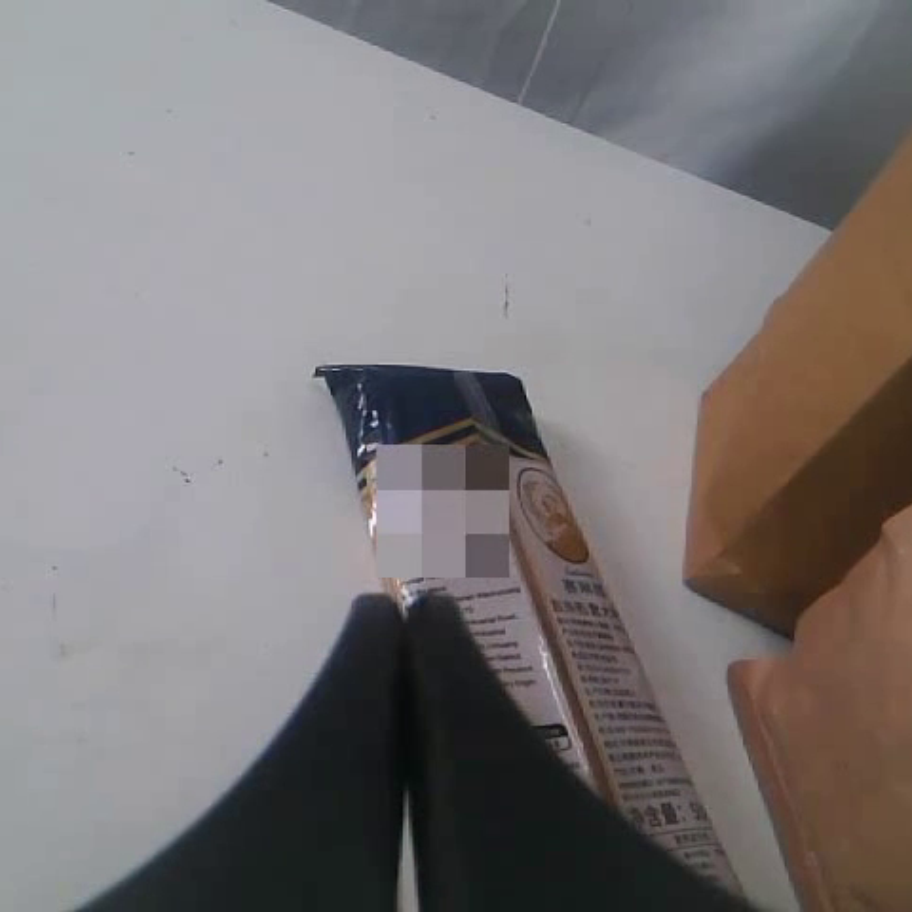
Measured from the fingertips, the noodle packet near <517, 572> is 0.215 m away.
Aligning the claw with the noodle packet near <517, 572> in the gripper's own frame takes 0.043 m to the right and 0.096 m down.
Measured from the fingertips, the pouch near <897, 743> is 0.237 m away.
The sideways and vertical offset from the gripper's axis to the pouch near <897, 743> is 0.152 m to the right and 0.123 m down.
